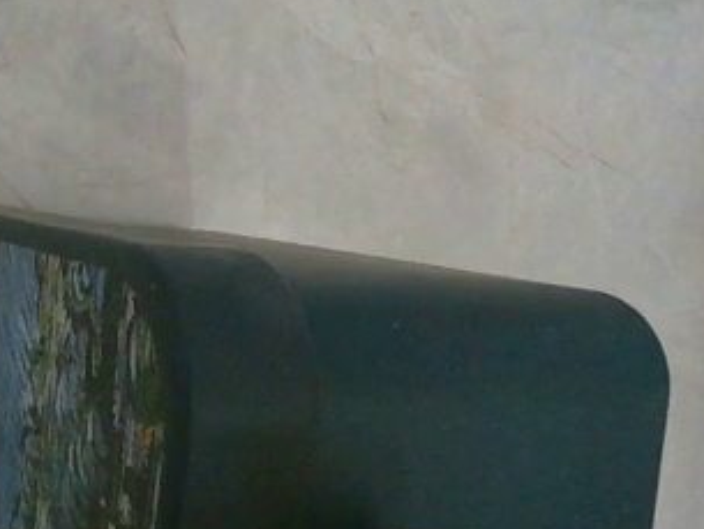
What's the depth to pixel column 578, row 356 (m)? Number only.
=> 0.112
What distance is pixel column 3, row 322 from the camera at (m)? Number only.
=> 0.110
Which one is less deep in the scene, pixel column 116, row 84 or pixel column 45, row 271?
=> pixel column 45, row 271
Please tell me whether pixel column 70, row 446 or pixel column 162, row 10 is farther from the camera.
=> pixel column 162, row 10
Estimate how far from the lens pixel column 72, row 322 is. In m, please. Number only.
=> 0.092
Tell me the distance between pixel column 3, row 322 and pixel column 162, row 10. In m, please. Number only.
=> 0.117
